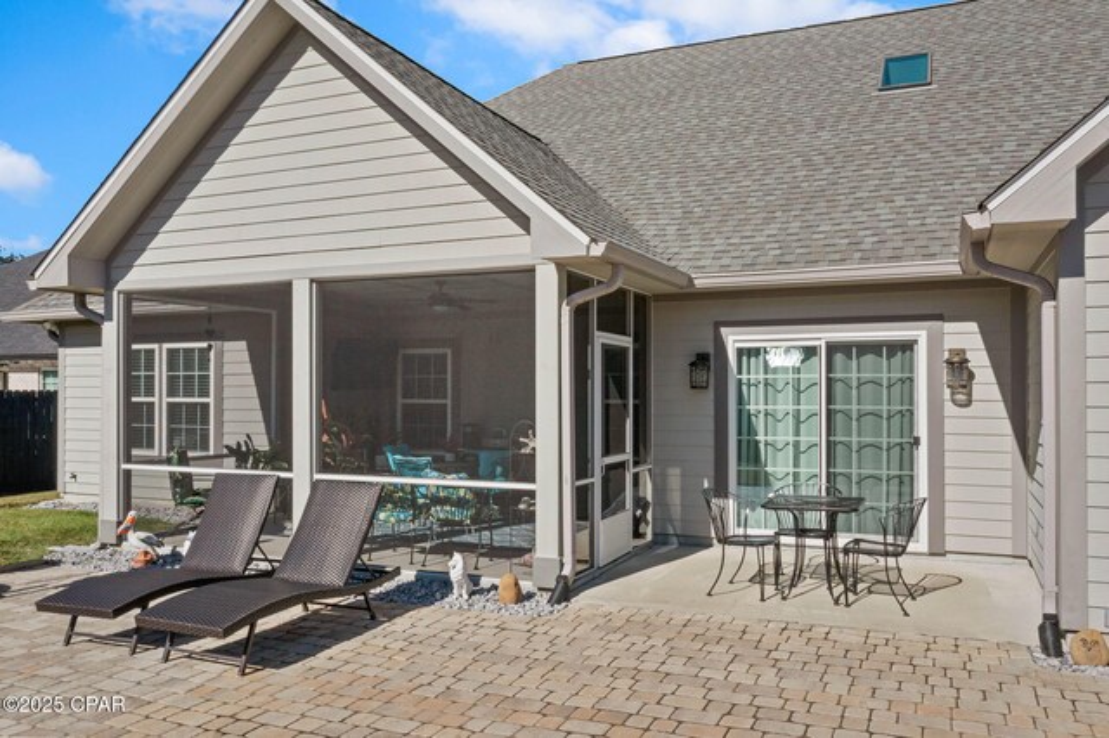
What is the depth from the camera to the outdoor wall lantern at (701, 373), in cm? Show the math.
Opposite edges: (699, 352), (699, 390)
Actual size across the view ≈ 39.7 cm
Apparent size = 390 - 352 = 38 px
Focal length ≈ 870 px
Distance = focal length * actual size / apparent size = 870 * 39.7 / 38 = 908.9 cm
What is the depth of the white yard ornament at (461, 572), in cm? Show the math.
Opposite edges: (455, 551), (464, 600)
Actual size across the view ≈ 40.3 cm
Apparent size = sqrt((464 - 455)^2 + (600 - 551)^2) = 50 px
Distance = focal length * actual size / apparent size = 870 * 40.3 / 50 = 701.2 cm
